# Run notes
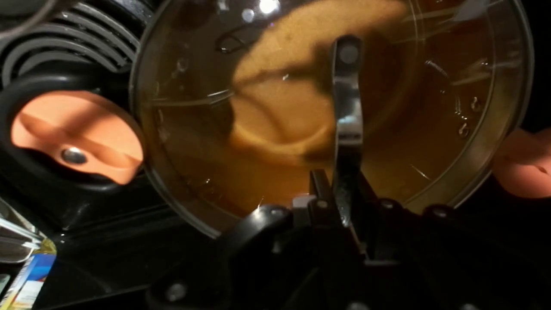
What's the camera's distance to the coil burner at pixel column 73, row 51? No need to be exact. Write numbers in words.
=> twenty-seven centimetres
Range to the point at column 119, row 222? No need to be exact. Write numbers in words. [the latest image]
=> forty-one centimetres
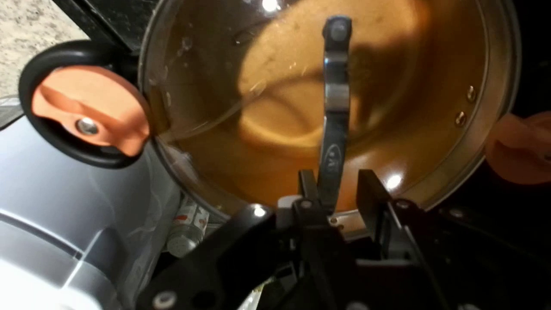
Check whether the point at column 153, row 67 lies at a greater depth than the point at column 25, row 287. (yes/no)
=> no
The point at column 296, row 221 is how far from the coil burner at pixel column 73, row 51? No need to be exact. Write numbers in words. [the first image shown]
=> twenty-six centimetres
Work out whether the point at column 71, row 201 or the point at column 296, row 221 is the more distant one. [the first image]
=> the point at column 71, row 201
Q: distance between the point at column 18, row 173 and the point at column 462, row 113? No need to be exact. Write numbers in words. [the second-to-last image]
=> forty-five centimetres
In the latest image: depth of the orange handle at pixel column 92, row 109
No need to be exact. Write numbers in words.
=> eighteen centimetres
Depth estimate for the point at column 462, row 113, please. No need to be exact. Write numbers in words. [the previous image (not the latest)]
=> twenty-one centimetres
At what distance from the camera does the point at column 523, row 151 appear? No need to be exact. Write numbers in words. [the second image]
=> nineteen centimetres
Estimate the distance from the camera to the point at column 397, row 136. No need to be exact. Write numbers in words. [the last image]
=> twenty-four centimetres
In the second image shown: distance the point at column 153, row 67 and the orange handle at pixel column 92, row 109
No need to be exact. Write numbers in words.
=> four centimetres
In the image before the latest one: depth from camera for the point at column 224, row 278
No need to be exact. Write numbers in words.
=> nine centimetres
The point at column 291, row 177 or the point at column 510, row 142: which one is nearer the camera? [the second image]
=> the point at column 510, row 142
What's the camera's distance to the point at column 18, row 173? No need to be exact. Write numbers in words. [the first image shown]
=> thirty-six centimetres
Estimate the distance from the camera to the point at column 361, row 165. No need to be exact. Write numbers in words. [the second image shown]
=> twenty-six centimetres
